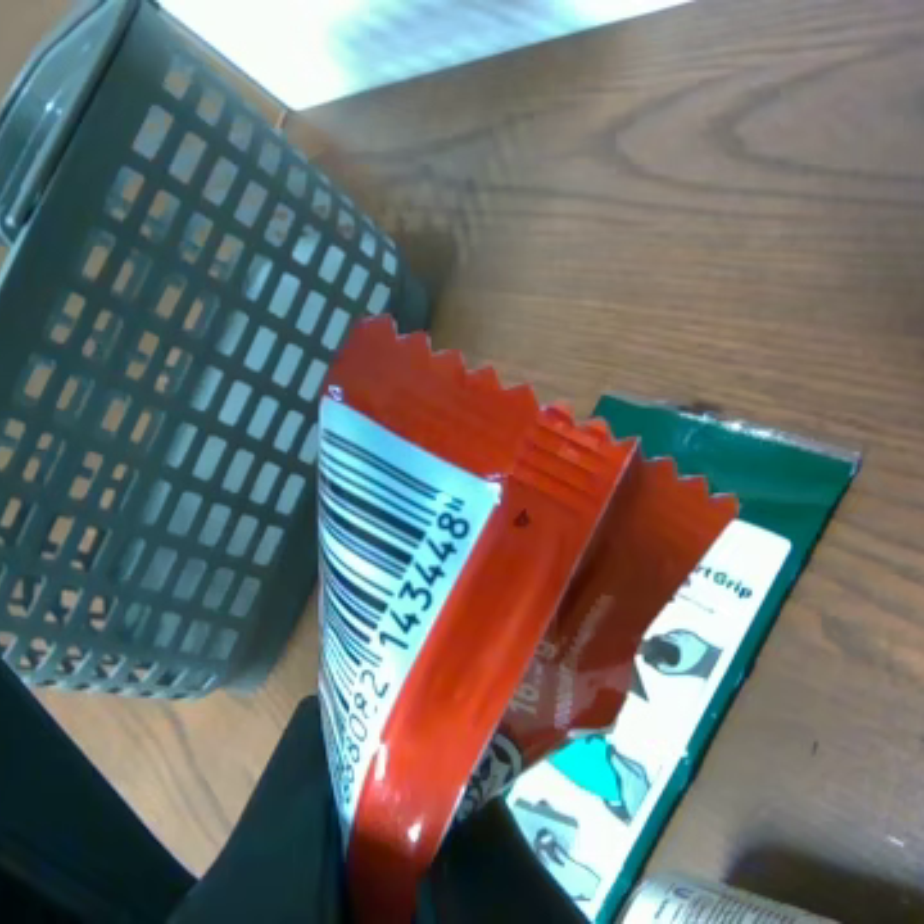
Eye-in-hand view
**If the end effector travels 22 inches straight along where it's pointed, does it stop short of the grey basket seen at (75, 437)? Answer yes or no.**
No

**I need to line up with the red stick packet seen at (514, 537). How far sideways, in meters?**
For the red stick packet seen at (514, 537): 0.013 meters to the right.

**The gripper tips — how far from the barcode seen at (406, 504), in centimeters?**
Estimated at 3.8 centimeters.

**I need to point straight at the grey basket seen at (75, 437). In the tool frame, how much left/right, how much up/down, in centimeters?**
To center the grey basket seen at (75, 437) on the tool axis, the gripper moves 15.3 centimeters to the left and 10.0 centimeters down.

